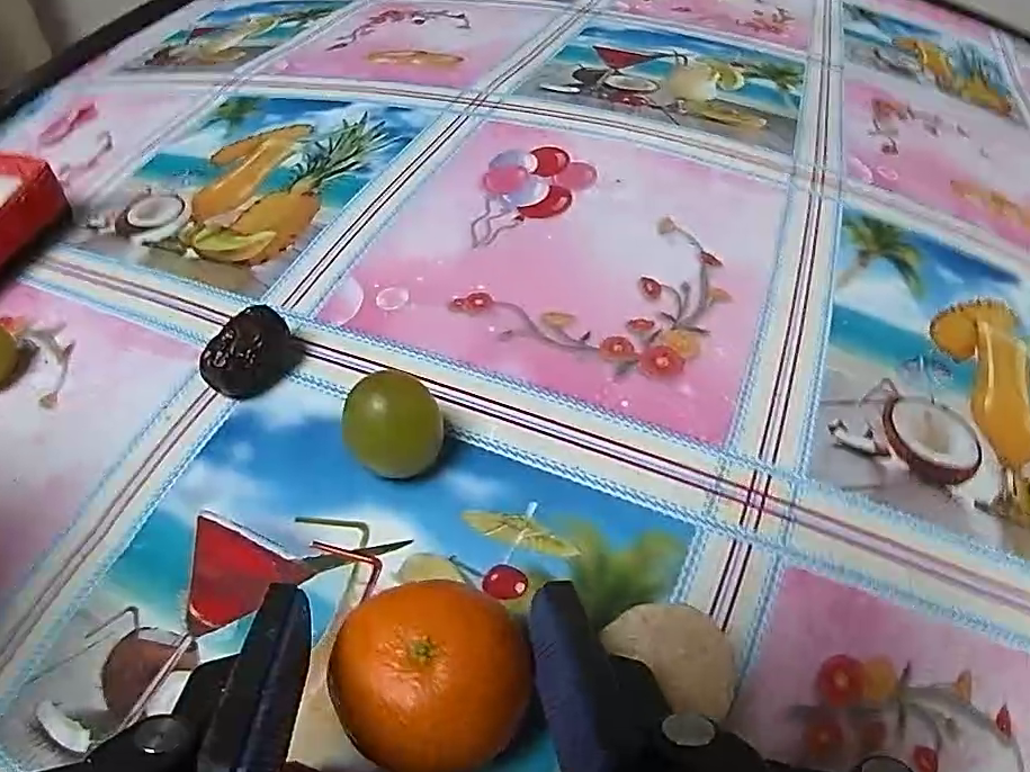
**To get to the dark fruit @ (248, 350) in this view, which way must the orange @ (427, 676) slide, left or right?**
left

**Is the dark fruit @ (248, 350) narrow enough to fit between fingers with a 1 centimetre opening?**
no

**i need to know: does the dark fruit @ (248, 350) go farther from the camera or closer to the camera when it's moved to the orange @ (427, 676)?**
closer

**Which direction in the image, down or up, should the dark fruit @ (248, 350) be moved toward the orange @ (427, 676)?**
down

